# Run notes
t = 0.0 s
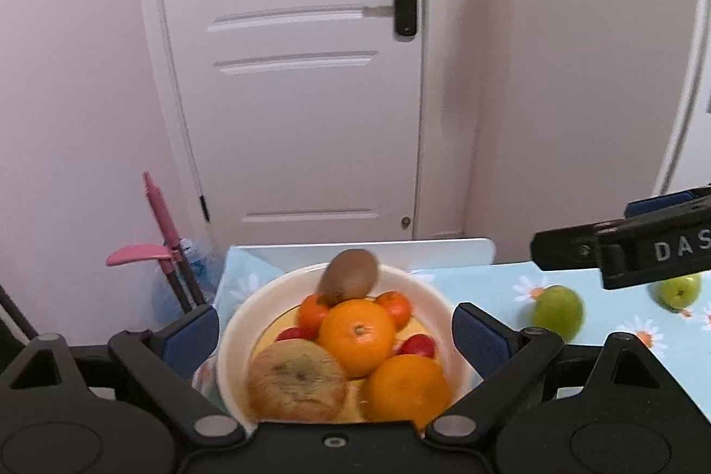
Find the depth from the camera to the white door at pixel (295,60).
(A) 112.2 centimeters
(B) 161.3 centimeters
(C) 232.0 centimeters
(A) 112.2 centimeters
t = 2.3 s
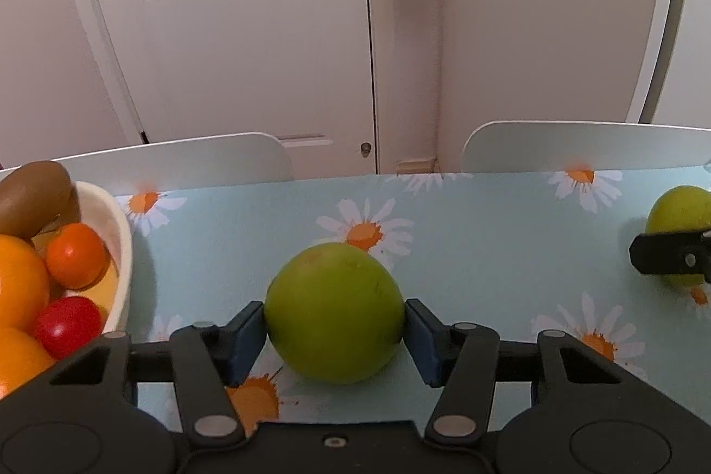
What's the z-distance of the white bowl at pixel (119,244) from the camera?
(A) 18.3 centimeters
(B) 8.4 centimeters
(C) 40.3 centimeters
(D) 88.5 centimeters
(A) 18.3 centimeters
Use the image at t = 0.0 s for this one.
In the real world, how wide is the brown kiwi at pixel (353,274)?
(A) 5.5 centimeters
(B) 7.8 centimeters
(A) 5.5 centimeters
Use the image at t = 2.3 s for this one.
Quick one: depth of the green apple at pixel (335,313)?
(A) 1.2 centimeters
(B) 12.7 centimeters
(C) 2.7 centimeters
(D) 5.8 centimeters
(B) 12.7 centimeters
